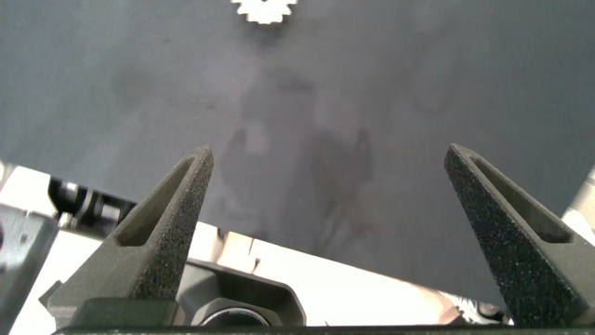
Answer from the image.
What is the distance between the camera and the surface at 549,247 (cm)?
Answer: Approximately 7.5 centimeters.
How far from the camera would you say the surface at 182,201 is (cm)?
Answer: Approximately 9.2 centimeters.
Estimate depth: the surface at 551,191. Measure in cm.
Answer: Approximately 29.8 centimeters.
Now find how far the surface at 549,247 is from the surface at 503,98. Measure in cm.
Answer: Approximately 23.5 centimeters.
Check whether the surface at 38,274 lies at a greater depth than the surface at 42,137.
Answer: Yes.
